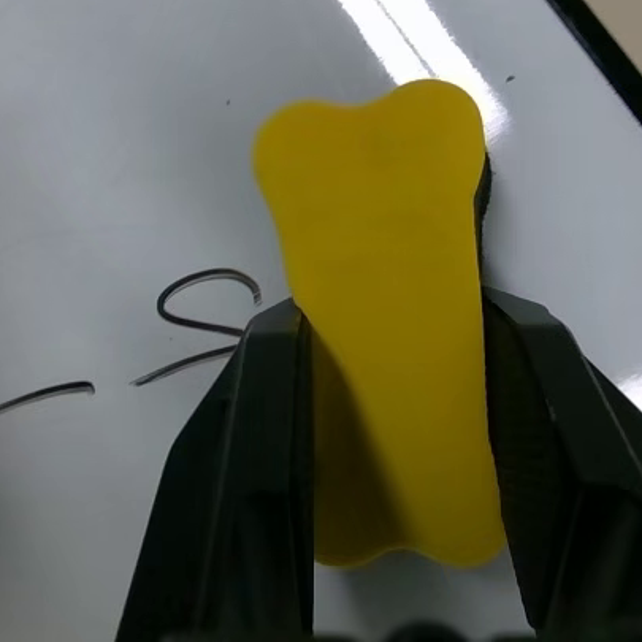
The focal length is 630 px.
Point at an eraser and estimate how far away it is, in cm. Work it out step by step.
Pixel: (379, 357)
Endpoints: (363, 105), (412, 550)
Apparent size = sqrt((412 - 363)^2 + (550 - 105)^2) = 448 px
True size: about 6.4 cm
Distance = focal length * true size / apparent size = 630 * 6.4 / 448 = 9.0 cm
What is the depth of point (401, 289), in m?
0.088
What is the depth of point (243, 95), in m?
0.124
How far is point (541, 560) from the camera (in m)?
0.069
